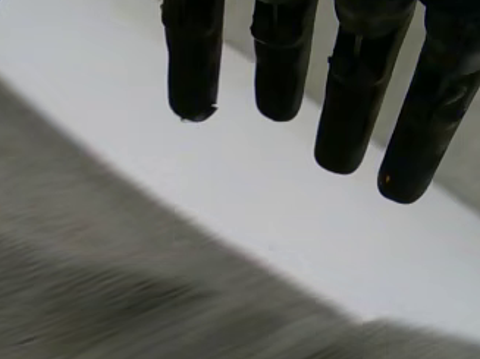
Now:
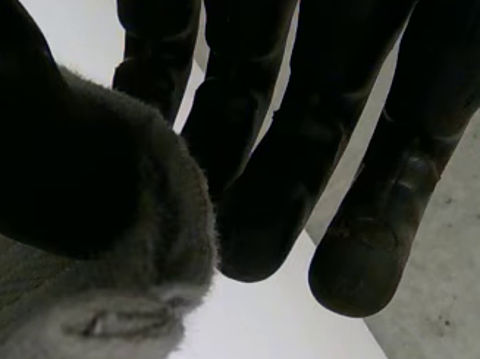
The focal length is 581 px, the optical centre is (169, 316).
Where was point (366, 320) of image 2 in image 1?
[444, 186]
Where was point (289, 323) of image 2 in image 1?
[369, 208]
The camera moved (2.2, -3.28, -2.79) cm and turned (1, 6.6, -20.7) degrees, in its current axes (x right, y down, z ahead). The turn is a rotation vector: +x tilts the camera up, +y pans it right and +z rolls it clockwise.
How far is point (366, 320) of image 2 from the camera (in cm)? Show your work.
Match in image 1: (444, 186)
Lens distortion: small
With the camera's turn undone = (444, 186) rotated by (-1, -6.6, 20.7) degrees = (391, 291)
Parallax in y = 291 - 320 = -29 px
Pixels from centre = 291 - 316 = -25 px
Depth = (focal length * move down - pixels from centre * move ahead) / parallax = (581 * (-3.28) - (-25) * (-2.79)) / (-29) = (-1905.68 - 69.75) / (-29) = -1975.43 / (-29) = 68.1 cm
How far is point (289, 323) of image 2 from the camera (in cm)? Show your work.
Match in image 1: (369, 208)
Lens distortion: small
With the camera's turn undone = (369, 208) rotated by (-1, -6.6, 20.7) degrees = (320, 285)
Parallax in y = 285 - 323 = -38 px
Pixels from centre = 285 - 316 = -31 px
Depth = (focal length * move down - pixels from centre * move ahead) / parallax = (581 * (-3.28) - (-31) * (-2.79)) / (-38) = (-1905.68 - 86.49) / (-38) = -1992.17 / (-38) = 52.4 cm
